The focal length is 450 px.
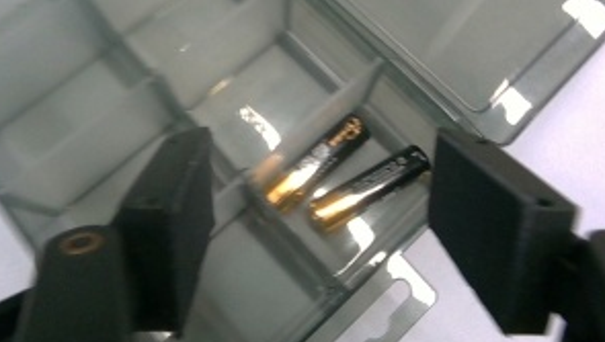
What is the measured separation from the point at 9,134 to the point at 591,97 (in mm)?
253

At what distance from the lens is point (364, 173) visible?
6.89 inches

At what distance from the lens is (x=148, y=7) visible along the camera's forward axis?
0.626 ft

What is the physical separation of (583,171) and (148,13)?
0.654 ft

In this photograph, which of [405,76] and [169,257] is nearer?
[169,257]

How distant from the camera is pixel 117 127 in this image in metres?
0.158

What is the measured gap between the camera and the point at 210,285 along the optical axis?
0.172 m

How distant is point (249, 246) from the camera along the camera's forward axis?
176 millimetres

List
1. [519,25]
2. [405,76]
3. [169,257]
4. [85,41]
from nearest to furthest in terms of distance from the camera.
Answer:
[169,257], [405,76], [85,41], [519,25]

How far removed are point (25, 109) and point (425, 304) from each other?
17.6cm

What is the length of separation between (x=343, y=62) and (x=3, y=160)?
0.151 meters

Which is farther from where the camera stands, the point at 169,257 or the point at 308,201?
the point at 308,201

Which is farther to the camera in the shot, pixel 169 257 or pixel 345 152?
pixel 345 152

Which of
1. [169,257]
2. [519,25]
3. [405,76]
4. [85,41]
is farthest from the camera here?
[519,25]

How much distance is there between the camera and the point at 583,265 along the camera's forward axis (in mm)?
70

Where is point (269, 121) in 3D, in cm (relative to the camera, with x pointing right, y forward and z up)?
(-1.4, 18.9, 2.1)

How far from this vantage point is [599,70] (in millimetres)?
202

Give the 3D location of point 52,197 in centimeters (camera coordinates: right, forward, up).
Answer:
(-9.3, 16.1, -1.0)

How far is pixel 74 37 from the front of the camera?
173mm

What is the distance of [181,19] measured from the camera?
199 millimetres

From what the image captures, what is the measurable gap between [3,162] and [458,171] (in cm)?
18.1

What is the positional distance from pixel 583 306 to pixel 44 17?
0.177m

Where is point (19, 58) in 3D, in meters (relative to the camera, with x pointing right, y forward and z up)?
(-0.107, 0.161, 0.043)
